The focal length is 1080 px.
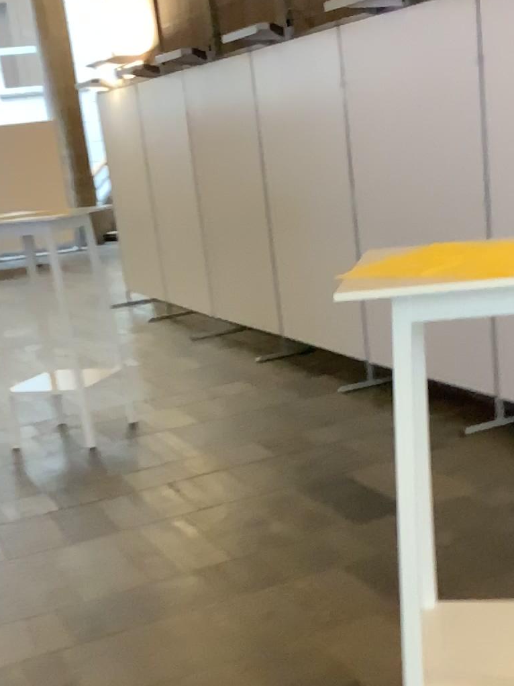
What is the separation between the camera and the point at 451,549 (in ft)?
12.1

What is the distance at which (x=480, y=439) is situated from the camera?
4876mm

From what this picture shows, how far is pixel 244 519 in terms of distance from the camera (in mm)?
4231

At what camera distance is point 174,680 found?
2995mm

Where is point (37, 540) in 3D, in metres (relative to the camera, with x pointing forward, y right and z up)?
(4.28, -0.87, -0.79)

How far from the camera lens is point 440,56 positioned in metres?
5.00

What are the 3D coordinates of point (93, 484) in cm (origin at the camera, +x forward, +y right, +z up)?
(487, -74, -64)

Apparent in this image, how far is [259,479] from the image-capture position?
185 inches

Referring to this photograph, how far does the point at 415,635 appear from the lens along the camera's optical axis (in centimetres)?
217

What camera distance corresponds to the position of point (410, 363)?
2.43 metres

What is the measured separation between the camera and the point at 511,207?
15.2 ft
